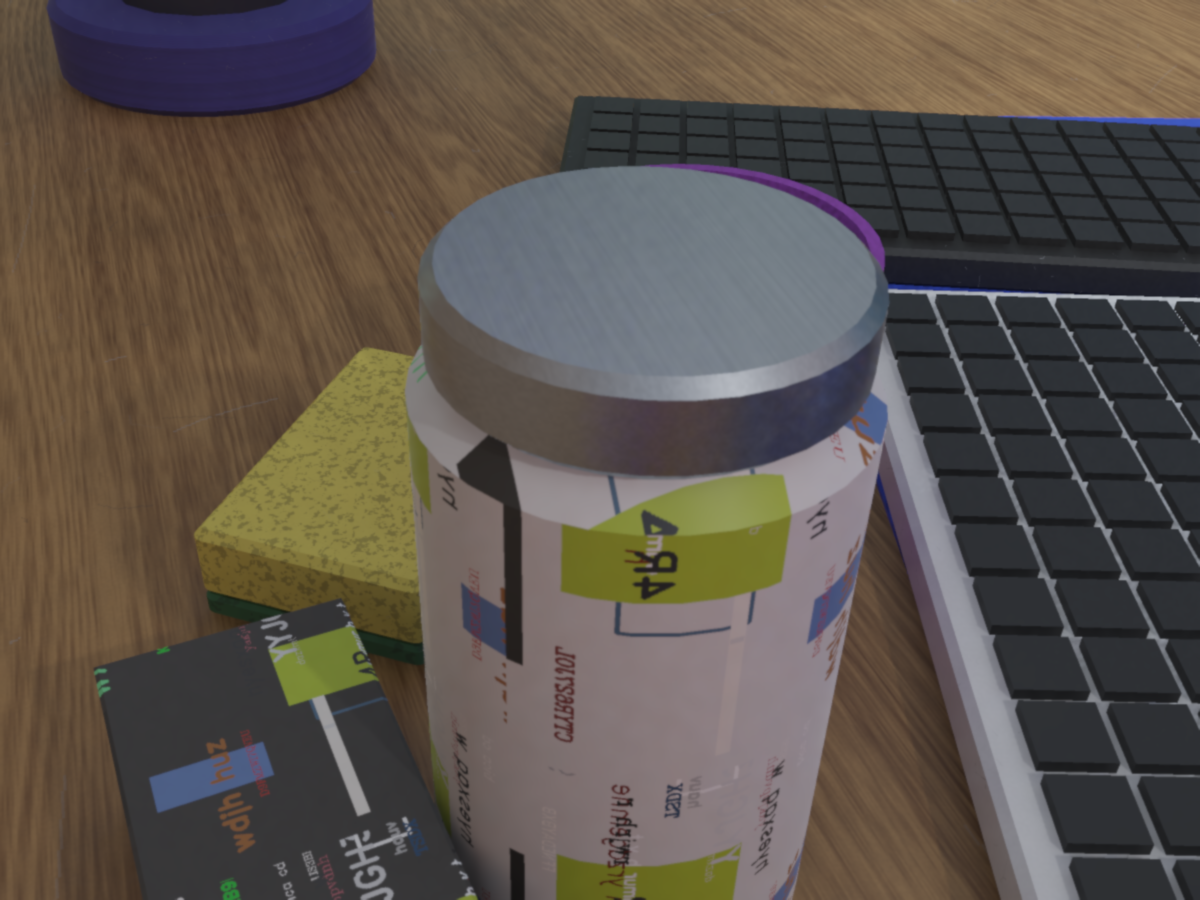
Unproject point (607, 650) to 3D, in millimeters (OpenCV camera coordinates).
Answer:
(1, 26, 167)

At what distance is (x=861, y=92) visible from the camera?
0.592 metres

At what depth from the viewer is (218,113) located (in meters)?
0.542

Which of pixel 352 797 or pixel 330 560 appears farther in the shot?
pixel 330 560

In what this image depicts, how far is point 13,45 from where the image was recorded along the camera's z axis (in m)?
0.609

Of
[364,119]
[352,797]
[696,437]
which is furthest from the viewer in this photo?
[364,119]

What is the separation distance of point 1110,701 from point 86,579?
0.236 metres

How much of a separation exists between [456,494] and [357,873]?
73mm

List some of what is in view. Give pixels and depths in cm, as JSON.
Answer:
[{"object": "jar", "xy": [639, 526], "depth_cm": 15.5}]

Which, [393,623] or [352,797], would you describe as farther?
[393,623]

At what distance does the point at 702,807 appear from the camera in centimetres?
18.7

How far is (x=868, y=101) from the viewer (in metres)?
0.583

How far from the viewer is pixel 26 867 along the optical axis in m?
0.244

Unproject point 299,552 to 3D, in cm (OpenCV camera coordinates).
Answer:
(-6.6, 2.3, 28.1)

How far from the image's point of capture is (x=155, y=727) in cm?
22.3

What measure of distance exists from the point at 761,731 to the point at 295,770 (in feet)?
0.273

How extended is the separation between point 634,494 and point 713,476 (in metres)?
0.010

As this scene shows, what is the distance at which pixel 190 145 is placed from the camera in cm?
52.0
